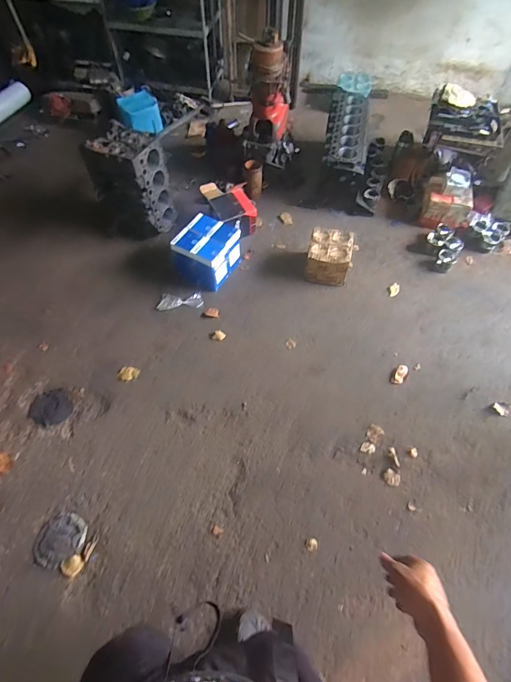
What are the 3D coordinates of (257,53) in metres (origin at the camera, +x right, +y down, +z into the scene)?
(0.010, -1.371, 1.691)

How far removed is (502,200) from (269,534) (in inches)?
85.44

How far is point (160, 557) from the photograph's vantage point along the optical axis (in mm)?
1233

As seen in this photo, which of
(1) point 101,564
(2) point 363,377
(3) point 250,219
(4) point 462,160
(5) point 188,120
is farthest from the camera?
(5) point 188,120

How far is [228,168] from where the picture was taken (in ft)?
7.462

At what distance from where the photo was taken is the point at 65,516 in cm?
129.9

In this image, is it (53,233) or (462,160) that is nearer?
(53,233)

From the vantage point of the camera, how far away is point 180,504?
1.321 metres

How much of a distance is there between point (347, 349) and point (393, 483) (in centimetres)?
59.2

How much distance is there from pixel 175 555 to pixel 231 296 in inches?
44.23

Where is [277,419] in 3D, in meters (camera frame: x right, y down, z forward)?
(0.091, 0.328, 1.488)

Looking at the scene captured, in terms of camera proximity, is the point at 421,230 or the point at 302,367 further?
the point at 421,230

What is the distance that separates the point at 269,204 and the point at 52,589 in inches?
79.48

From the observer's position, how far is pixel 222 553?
1238mm

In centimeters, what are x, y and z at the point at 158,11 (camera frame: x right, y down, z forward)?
(-58.7, -200.0, 215.5)

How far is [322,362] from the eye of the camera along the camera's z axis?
1.619 meters

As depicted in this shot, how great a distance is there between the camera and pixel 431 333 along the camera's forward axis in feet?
5.508

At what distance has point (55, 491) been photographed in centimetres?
135.0

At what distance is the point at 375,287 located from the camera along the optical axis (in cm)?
181.2

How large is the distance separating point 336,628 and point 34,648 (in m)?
0.963

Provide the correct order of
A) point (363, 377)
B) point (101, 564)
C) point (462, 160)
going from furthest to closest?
point (462, 160) > point (363, 377) > point (101, 564)

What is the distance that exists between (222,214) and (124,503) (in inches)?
55.15

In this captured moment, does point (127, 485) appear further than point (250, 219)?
No
